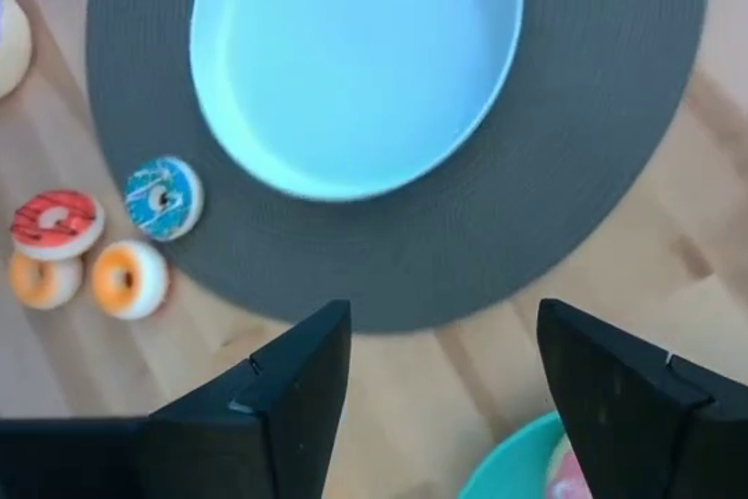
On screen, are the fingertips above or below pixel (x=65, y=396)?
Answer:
In the 2D image, the fingertips are above pixel (x=65, y=396).
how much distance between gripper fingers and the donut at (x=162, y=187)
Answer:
It's 0.231 m.
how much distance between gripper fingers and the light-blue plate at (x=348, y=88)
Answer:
It's 0.185 m.
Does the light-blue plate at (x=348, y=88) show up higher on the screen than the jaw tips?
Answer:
Yes.
